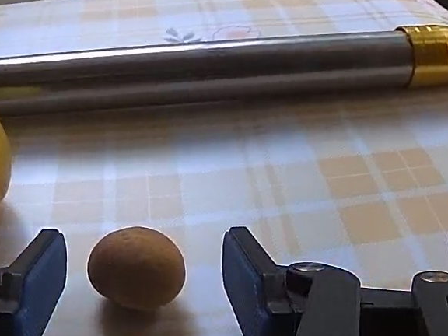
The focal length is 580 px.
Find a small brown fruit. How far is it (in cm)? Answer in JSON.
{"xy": [138, 271], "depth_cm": 16.2}
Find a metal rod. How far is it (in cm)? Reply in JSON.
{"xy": [410, 57], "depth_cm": 25.1}
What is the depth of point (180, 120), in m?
0.255
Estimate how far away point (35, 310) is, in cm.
10.1
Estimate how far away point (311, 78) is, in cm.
25.5
